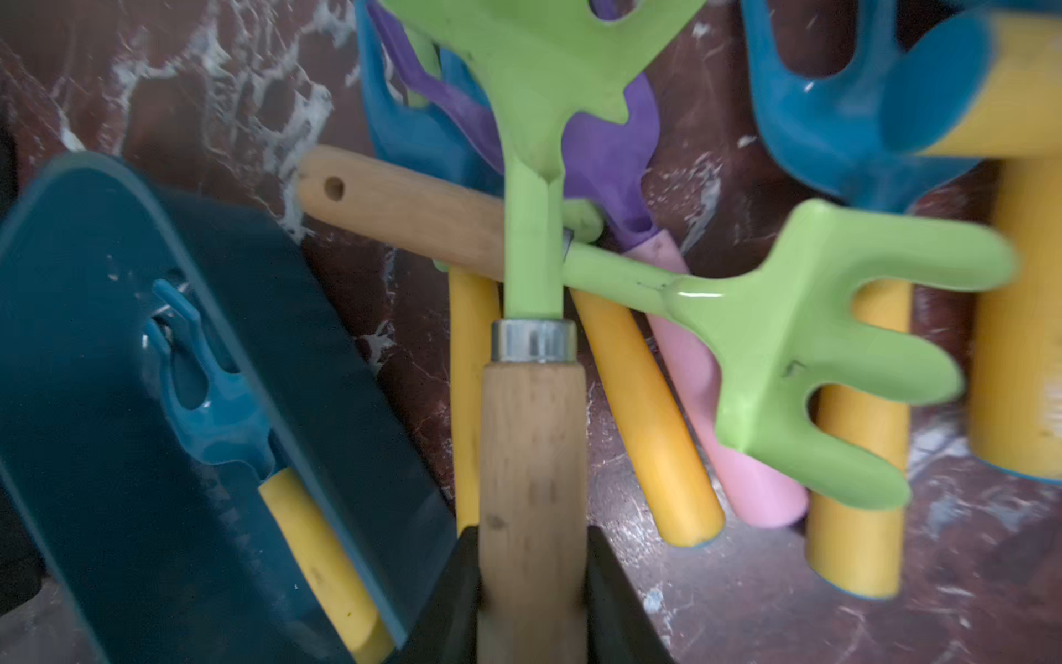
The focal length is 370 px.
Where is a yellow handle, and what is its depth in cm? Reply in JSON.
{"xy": [337, 586], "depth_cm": 17.4}
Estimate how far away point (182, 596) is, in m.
0.19
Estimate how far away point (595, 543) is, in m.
0.08
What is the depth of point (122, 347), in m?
0.21
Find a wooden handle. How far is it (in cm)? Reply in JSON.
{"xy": [532, 455], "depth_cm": 7.3}
